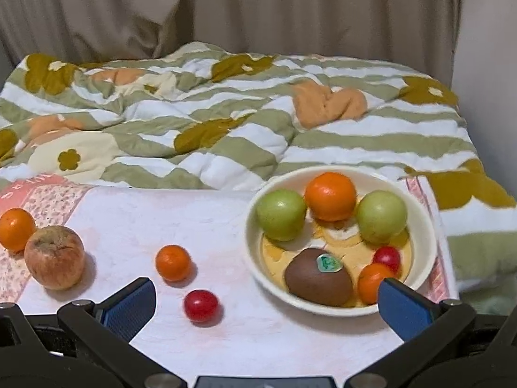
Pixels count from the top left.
- 2 cm: is the red tomato at pixel [202, 306] wider than that? True or false?
- True
- Is it the small mandarin at pixel [173, 263] or the pink-white cloth at pixel [147, 215] that's closer to the camera?
- The small mandarin
- Estimate how far the red tomato at pixel [202, 306] lies from the cream bowl at pixel [424, 259] in the physical scene.
- About 21.5 cm
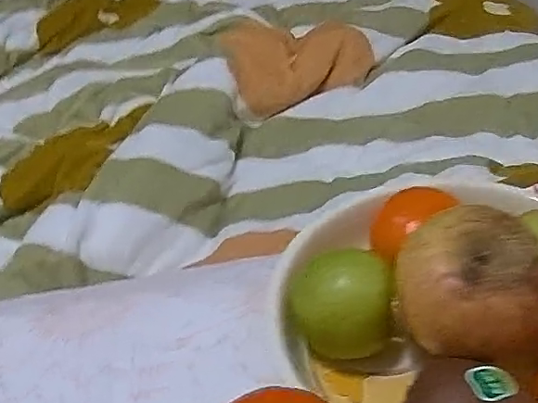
- 6.4 cm: is the green apple at pixel [345, 304] wider than that? True or false?
- False
- Estimate how far the russet apple at pixel [480, 281] lies from the green apple at pixel [345, 304] in the physical scene.
- About 6.5 cm
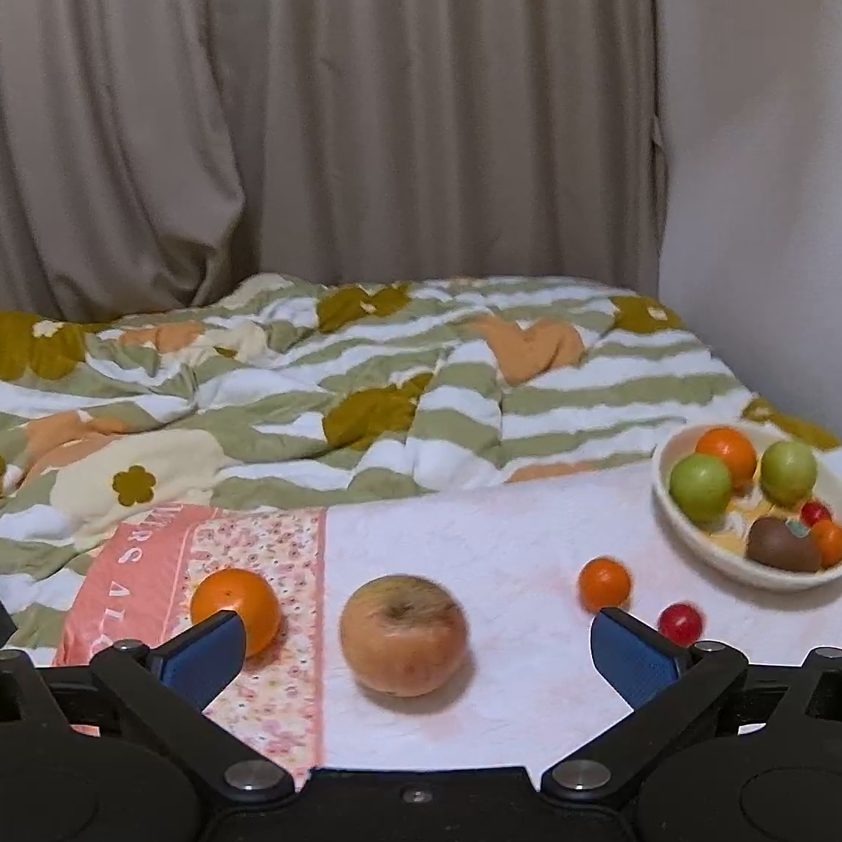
- 20 cm: is the yellowish apple at pixel [403, 635] wider than that? True or false?
- False
- Estimate how far the red tomato at pixel [680, 624] lies from the small mandarin at pixel [604, 583] in the physical scene.
- About 5.8 cm
